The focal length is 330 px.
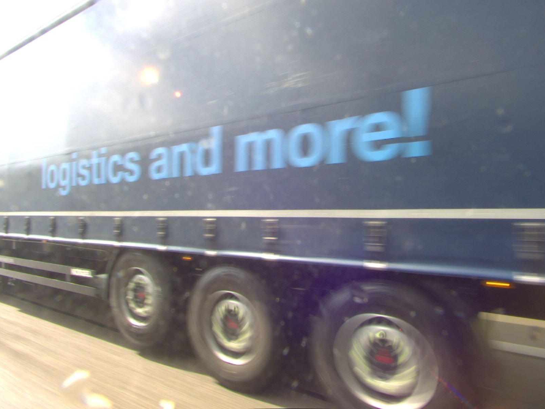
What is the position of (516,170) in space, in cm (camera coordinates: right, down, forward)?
(127, -17, 168)

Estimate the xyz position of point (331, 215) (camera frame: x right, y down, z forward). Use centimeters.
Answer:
(38, 7, 214)

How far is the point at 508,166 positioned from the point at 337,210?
0.94 m

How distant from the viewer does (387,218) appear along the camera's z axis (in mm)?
1971

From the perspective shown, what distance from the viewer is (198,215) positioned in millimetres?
2931

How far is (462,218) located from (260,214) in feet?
4.36

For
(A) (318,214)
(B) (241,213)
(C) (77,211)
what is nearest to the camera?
(A) (318,214)

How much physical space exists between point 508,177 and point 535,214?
0.23 meters

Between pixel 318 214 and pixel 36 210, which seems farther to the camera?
pixel 36 210

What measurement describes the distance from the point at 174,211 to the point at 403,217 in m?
2.06

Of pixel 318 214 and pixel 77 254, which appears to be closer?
pixel 318 214

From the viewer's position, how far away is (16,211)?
522cm

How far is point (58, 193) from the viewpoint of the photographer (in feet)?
14.6

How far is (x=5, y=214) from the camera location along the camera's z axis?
5352 millimetres

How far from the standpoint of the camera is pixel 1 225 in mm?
5500

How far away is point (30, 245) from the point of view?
5.83m

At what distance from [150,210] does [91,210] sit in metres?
1.05

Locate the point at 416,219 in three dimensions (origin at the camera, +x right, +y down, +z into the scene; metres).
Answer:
(0.81, 0.08, 1.84)

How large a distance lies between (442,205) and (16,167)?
5.94 meters

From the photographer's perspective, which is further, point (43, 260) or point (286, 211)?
point (43, 260)

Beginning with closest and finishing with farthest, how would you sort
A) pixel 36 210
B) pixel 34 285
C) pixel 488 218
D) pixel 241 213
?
pixel 488 218 < pixel 241 213 < pixel 36 210 < pixel 34 285

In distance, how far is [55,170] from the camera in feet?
14.7

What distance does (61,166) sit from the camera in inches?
173
